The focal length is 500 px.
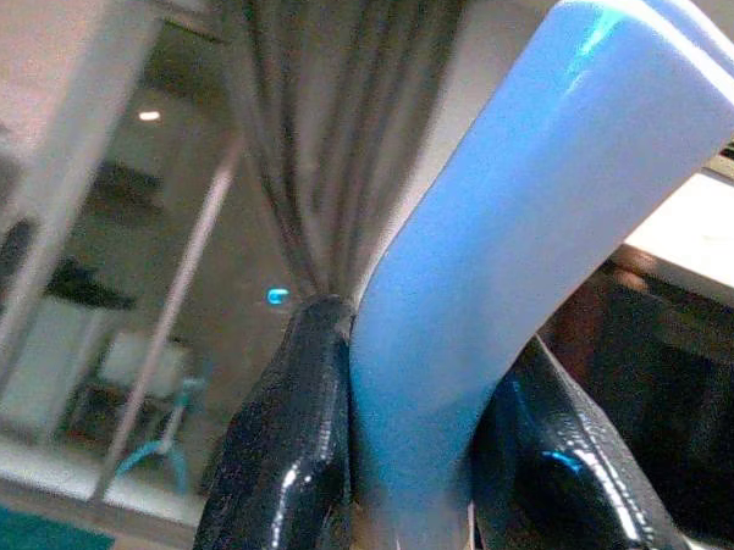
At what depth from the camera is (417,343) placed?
2.48 inches

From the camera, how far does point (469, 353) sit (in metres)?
0.063

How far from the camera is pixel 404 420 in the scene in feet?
0.221

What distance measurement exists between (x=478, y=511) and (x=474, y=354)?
24mm

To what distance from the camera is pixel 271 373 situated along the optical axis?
0.214 feet

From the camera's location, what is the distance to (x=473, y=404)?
0.218ft

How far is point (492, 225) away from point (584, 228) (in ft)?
0.037

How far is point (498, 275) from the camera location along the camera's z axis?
2.35 inches

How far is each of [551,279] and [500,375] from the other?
14 millimetres

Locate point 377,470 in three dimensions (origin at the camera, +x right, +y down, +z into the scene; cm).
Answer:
(0.2, 2.9, 7.2)

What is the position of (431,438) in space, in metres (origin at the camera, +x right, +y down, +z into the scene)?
(0.009, 0.023, 0.069)

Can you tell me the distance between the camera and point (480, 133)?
0.203 ft

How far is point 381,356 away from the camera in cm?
6.5

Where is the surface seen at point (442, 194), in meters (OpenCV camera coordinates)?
(0.010, -0.010, 0.063)

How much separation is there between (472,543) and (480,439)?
1.08 inches

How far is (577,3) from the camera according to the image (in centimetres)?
6.2

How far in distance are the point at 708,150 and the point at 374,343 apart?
4.9 cm
